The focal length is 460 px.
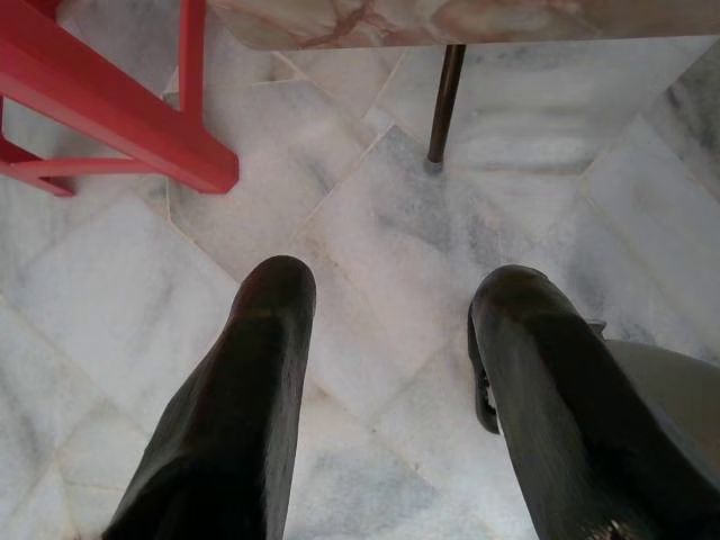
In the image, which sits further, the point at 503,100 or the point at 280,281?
the point at 503,100

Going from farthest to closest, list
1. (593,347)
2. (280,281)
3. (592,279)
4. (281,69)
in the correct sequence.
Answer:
(281,69) → (592,279) → (280,281) → (593,347)

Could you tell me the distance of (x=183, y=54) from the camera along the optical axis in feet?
1.911

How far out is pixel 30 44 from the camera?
14.50 inches

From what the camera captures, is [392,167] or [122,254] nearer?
[392,167]

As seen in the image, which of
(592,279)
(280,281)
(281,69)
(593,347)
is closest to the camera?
(593,347)

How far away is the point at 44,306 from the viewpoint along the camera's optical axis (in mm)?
738

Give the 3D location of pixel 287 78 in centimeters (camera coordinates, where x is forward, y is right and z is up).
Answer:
(68.2, -11.2, 28.5)

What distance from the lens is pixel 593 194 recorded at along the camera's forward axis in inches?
24.19

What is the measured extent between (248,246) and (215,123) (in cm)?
20.2

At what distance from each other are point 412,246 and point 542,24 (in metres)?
0.336

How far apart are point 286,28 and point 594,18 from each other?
257 mm

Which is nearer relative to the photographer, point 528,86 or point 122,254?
point 528,86

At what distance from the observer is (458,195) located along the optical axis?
63.8cm

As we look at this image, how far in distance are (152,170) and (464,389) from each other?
51.1 centimetres

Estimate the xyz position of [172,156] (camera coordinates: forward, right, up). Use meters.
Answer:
(0.560, -0.235, 0.136)

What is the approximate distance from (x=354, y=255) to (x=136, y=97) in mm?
335

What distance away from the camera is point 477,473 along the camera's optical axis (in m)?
0.612

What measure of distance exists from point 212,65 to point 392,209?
366 mm

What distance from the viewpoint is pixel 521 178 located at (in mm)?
627

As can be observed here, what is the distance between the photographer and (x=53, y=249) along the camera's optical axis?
740mm

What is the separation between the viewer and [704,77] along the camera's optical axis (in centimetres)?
60.3

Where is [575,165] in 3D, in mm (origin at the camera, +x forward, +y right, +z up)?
(619, 296, 138)
